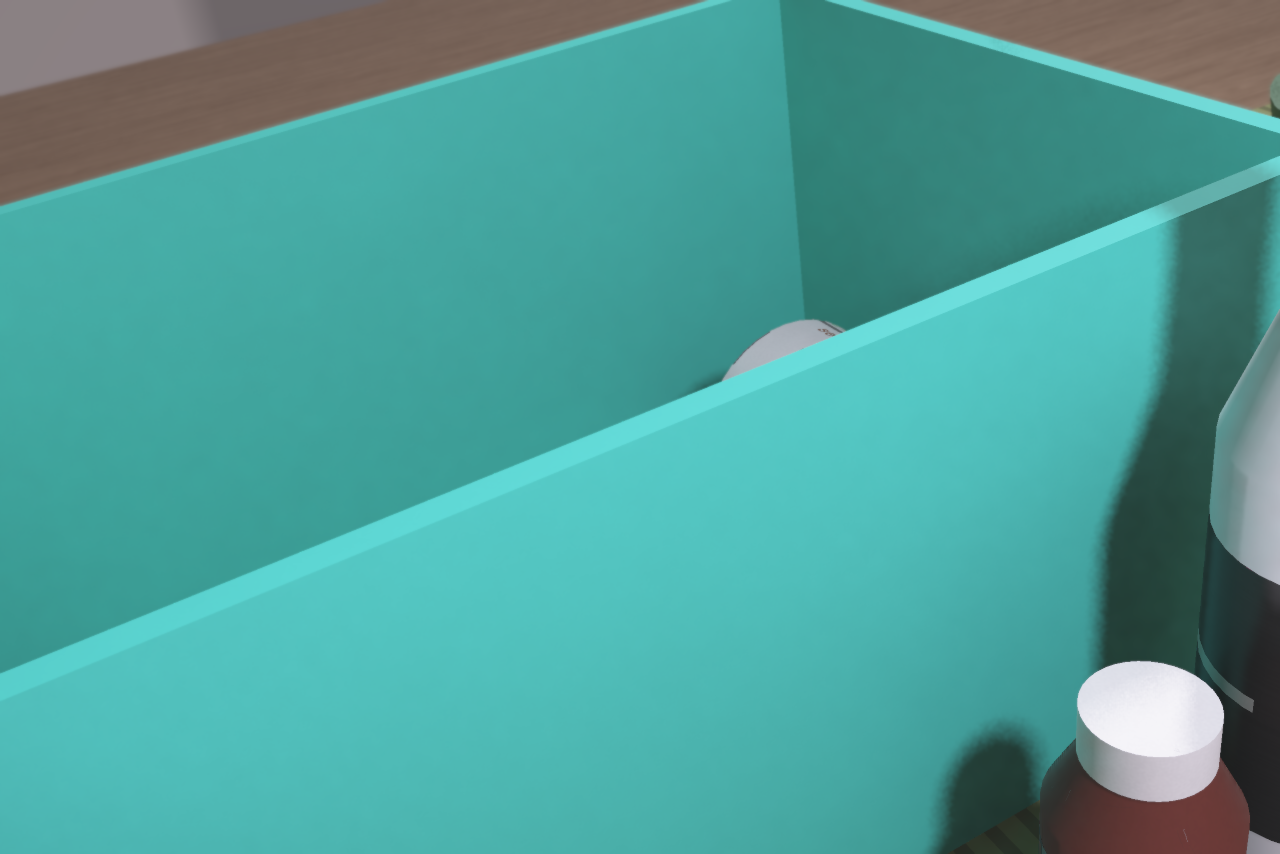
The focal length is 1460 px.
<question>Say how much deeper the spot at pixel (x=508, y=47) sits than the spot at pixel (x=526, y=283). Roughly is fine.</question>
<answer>140 inches</answer>
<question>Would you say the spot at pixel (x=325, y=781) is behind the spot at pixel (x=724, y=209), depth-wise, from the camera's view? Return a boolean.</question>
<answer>false</answer>
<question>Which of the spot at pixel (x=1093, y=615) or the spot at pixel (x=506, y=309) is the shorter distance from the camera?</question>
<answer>the spot at pixel (x=1093, y=615)</answer>
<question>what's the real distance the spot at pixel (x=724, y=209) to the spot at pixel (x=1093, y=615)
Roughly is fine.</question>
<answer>10 inches</answer>
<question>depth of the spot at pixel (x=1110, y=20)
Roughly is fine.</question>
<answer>144 inches</answer>
